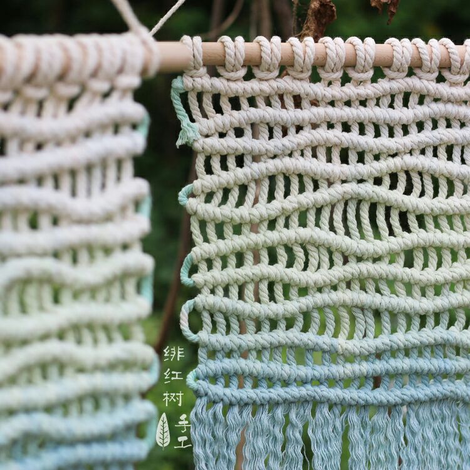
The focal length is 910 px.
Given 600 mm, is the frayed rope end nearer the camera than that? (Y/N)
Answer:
Y
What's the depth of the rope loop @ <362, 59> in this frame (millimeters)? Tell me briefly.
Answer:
Close to 423 mm.
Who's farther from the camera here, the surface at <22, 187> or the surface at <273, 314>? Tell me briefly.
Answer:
Probably the surface at <273, 314>.
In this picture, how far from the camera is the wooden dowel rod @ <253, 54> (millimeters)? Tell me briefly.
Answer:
Around 410 mm.
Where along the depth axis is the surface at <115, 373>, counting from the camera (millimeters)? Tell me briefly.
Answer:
Estimated at 374 mm.
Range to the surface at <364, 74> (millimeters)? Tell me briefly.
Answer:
Maybe 428 mm.
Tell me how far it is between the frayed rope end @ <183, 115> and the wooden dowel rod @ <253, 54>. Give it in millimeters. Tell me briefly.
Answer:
~42 mm
